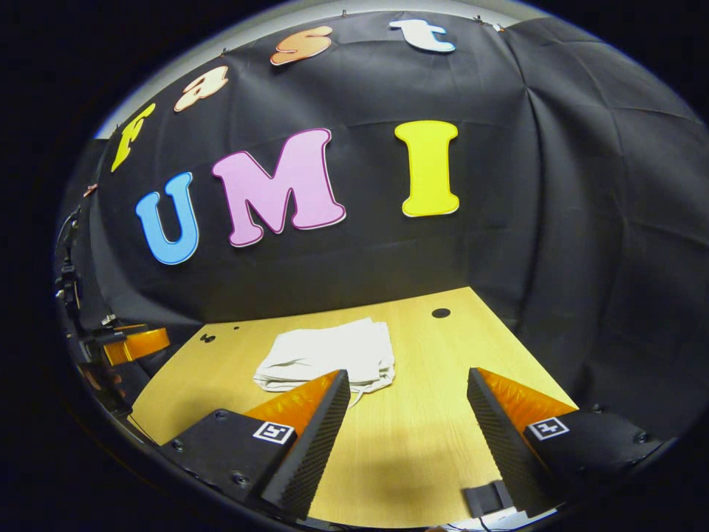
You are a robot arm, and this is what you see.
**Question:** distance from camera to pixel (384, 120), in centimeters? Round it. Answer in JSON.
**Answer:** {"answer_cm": 52}

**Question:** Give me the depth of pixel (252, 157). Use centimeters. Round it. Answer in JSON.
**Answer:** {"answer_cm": 56}

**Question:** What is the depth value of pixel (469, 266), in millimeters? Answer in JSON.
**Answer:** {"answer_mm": 728}

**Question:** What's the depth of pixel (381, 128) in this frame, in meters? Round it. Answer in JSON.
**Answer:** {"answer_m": 0.53}

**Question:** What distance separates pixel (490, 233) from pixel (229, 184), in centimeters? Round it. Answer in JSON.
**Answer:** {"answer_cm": 83}

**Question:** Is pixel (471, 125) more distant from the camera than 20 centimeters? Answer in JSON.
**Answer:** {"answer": true}

